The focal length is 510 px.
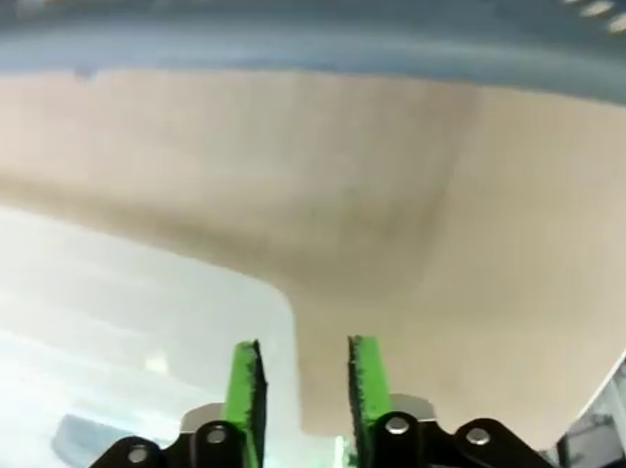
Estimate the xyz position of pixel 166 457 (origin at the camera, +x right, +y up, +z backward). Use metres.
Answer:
(-0.032, -0.049, -0.103)

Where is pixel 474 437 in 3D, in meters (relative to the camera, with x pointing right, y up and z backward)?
(0.036, -0.044, -0.104)

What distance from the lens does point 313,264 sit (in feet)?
0.773

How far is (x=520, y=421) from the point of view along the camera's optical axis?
0.297m

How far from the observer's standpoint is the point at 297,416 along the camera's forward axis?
0.980 ft

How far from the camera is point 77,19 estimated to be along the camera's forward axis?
0.216 ft

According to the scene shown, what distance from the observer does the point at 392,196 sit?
0.702 feet

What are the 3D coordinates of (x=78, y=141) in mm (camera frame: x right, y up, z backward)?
(-100, 41, -205)

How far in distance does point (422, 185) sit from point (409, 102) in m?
0.036

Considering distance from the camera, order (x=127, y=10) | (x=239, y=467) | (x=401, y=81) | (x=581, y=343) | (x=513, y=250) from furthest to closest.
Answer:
1. (x=581, y=343)
2. (x=513, y=250)
3. (x=401, y=81)
4. (x=239, y=467)
5. (x=127, y=10)

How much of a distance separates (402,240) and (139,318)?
14.0 centimetres

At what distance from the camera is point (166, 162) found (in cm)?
21.0

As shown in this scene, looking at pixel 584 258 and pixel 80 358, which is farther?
pixel 80 358

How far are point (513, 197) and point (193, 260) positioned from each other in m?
0.147

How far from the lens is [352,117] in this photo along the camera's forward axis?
196 millimetres

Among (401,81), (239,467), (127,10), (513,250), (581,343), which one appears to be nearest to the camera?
(127,10)

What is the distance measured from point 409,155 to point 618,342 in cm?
17.3

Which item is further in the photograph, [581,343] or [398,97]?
[581,343]

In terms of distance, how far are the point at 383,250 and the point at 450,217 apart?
3.3cm

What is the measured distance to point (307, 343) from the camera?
26.3 cm

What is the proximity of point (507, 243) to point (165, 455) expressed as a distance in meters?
0.177

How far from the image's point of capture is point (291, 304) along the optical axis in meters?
0.249

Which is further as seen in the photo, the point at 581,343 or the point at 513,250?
the point at 581,343
